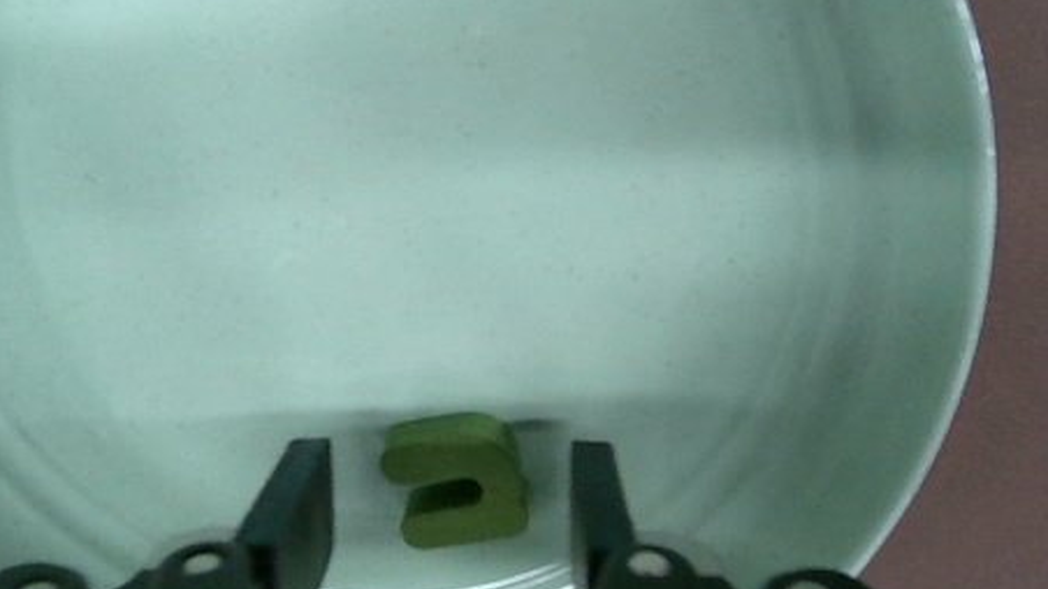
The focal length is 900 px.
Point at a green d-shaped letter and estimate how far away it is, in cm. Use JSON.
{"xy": [457, 462], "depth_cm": 15.9}
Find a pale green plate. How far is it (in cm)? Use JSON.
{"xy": [344, 28], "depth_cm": 14.8}
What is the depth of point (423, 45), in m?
0.15
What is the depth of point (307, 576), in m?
0.14
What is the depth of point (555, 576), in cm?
16.9
